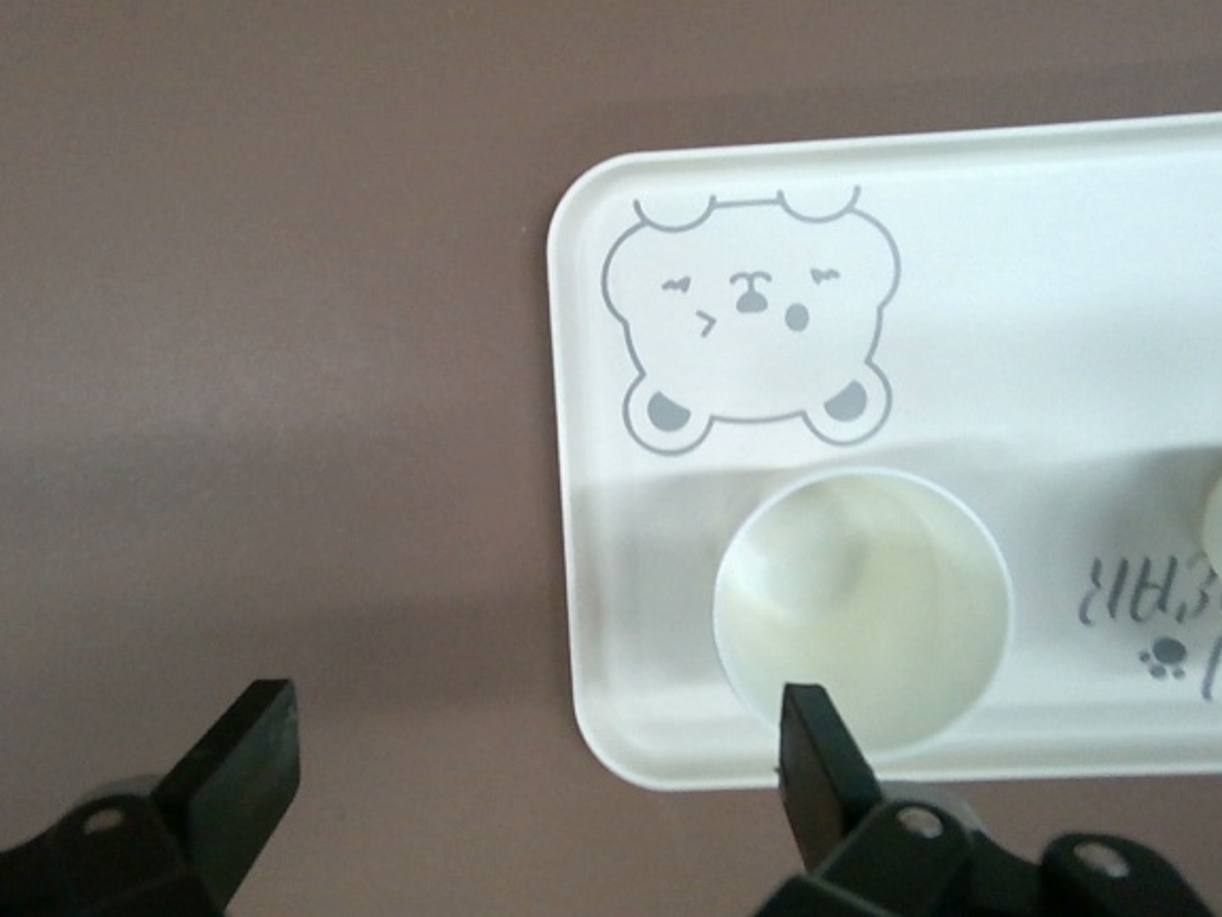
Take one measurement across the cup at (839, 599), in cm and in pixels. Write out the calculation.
Real size ≈ 9.3 cm
Endpoints: (719, 566), (1004, 645)
Size in pixels = √((1004 - 719)² + (645 - 566)²) = 296 px
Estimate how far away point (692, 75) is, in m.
0.289
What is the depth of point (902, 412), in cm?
28.9
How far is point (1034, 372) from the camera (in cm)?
28.5
